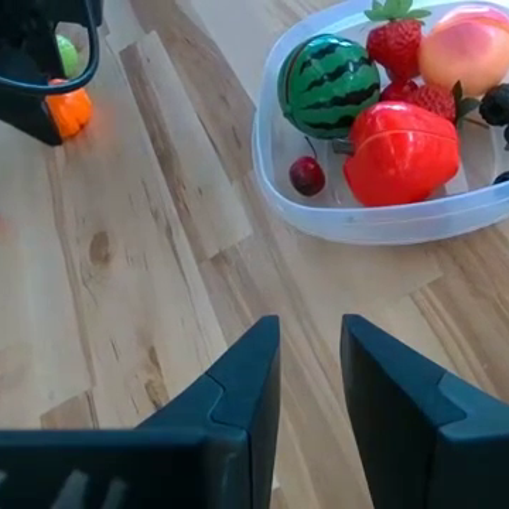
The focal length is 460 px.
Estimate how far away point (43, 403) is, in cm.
30.0
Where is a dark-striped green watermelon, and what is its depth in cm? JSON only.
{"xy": [327, 72], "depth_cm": 27.7}
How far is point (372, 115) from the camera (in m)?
0.257
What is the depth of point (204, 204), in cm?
32.9
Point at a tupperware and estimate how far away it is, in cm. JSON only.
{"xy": [468, 205], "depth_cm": 23.6}
